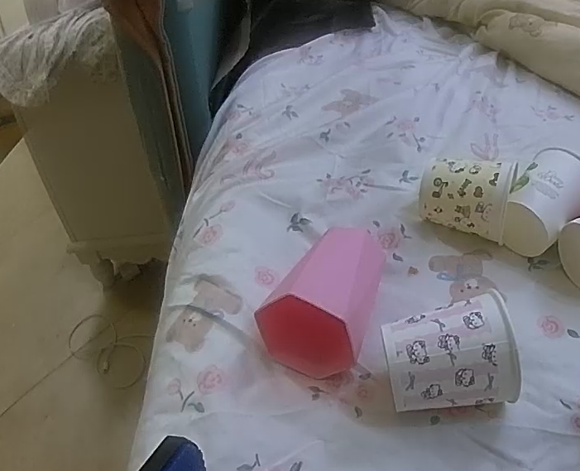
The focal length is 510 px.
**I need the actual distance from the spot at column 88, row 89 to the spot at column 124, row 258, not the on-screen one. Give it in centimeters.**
roughly 40.4 cm

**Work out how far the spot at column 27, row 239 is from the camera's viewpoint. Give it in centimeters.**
roughly 128.2 cm

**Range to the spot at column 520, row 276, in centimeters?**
roughly 35.8 cm

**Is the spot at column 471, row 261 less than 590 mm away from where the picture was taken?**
yep

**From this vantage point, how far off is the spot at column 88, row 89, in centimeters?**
roughly 71.1 cm

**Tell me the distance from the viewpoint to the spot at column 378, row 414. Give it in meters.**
roughly 0.289 m

